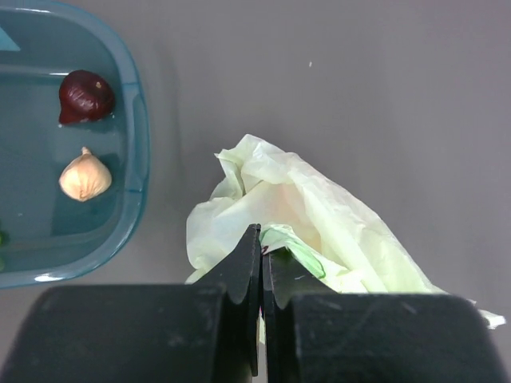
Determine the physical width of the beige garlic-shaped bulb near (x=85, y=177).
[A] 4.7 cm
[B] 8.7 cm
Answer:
[A] 4.7 cm
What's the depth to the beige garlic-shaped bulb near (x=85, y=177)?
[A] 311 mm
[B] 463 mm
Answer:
[A] 311 mm
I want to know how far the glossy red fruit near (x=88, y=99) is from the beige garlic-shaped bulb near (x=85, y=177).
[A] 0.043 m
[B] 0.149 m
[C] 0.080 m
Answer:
[C] 0.080 m
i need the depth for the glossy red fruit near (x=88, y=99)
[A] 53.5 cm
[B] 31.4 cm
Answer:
[B] 31.4 cm
